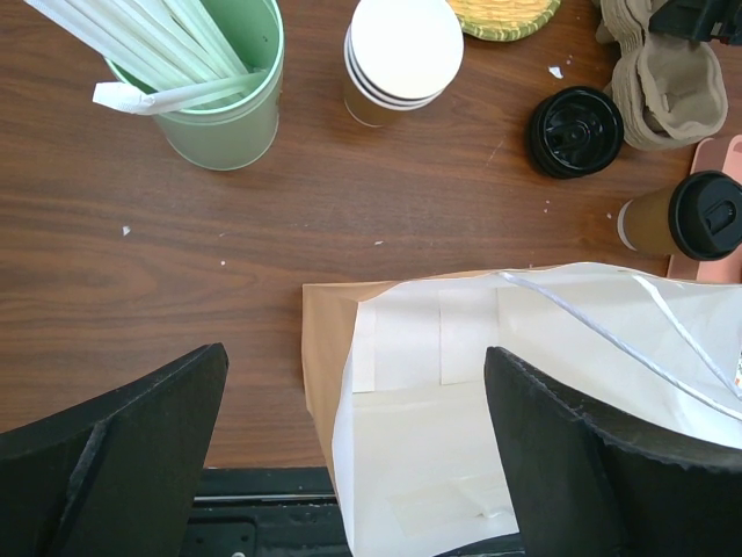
Compared with the paper bag seen at [392, 351], the jaws are further to the left in the image.
Best lateral move for the gripper to clear the black lid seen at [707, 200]: left.
The black lid is the target; the vertical direction the paper bag seen at [392, 351] needs to travel in the image is up.
